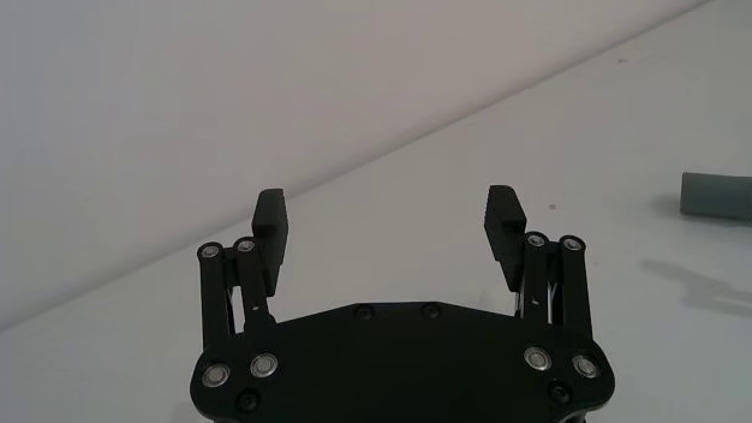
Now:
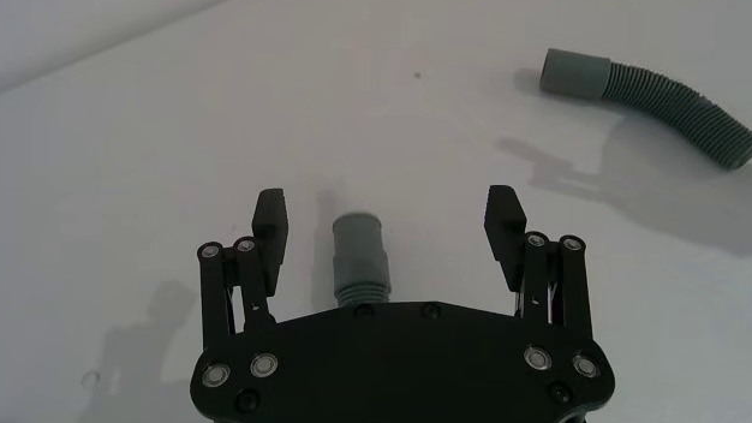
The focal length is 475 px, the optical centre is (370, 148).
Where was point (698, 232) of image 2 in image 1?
out of view
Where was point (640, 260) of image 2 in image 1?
out of view
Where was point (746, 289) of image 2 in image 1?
out of view
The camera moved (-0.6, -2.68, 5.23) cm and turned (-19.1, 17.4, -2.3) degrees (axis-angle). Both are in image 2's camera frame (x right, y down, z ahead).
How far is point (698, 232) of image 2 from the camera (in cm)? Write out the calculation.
In image 1: out of view, so can't triangulate
Depth by eye ≈ 26.1 cm
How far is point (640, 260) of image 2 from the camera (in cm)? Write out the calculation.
In image 1: out of view, so can't triangulate
Depth by eye ≈ 24.6 cm
